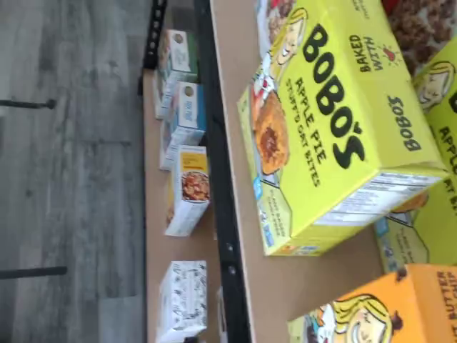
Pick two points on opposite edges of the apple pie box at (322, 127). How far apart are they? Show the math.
Actual size ~ 15.8 cm
Endpoints: (283, 25), (361, 227)
Apparent size = sqrt((361 - 283)**2 + (227 - 25)**2) = 217 px
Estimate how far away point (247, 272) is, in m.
0.34
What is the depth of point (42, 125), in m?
1.16
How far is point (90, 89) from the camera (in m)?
1.26
